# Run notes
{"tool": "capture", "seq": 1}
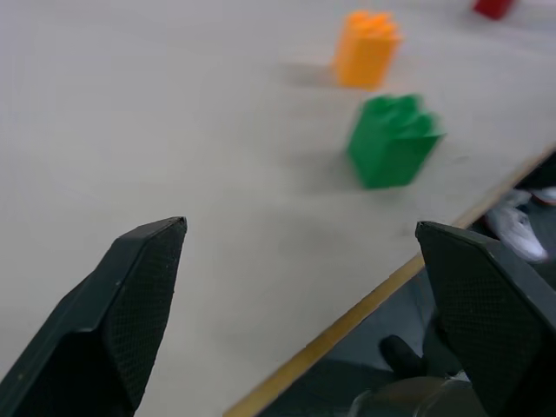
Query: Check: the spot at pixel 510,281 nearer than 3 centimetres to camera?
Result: nope
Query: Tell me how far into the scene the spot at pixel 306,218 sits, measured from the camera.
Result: 16.9 centimetres
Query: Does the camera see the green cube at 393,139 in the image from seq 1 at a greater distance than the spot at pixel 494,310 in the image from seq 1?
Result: yep
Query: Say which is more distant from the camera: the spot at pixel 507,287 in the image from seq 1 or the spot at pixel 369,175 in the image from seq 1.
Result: the spot at pixel 369,175 in the image from seq 1
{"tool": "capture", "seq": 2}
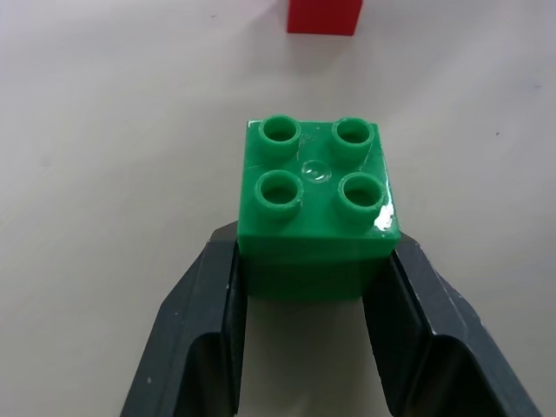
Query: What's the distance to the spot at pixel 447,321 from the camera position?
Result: 5.9 centimetres
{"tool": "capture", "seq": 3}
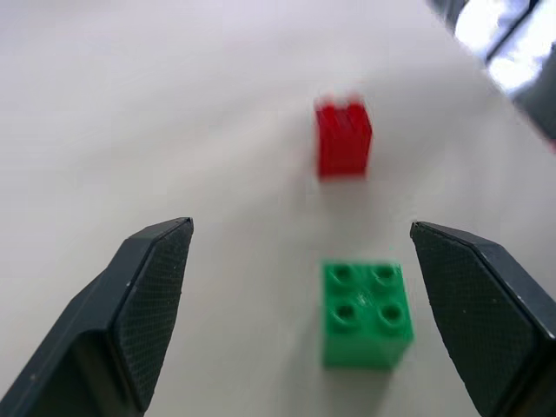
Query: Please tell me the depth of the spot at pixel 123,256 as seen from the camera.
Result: 7.0 centimetres
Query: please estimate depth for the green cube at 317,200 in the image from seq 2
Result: 7.1 centimetres
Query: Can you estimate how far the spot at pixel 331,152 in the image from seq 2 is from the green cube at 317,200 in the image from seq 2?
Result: 1.4 centimetres
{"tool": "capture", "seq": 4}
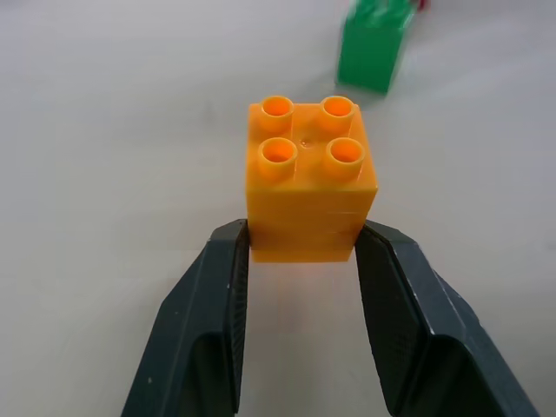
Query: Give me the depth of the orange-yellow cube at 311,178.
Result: 8.6 centimetres
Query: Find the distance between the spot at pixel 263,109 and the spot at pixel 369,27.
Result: 11.7 centimetres
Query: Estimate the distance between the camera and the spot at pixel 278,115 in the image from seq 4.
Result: 9.8 centimetres
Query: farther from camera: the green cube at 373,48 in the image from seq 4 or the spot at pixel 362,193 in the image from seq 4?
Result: the green cube at 373,48 in the image from seq 4
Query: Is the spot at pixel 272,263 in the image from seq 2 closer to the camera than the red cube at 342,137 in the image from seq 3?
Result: yep
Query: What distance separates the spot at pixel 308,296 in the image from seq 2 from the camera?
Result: 8.3 centimetres
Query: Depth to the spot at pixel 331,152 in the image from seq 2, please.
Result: 7.8 centimetres
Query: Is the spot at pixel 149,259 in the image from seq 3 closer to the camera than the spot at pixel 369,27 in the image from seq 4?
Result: yep
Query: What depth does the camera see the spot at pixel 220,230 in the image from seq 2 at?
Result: 8.2 centimetres
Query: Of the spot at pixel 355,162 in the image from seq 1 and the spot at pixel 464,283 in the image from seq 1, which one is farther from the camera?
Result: the spot at pixel 355,162 in the image from seq 1
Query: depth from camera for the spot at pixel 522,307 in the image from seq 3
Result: 6.0 centimetres
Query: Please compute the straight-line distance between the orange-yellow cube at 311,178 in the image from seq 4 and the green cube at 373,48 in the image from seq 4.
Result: 13.1 centimetres
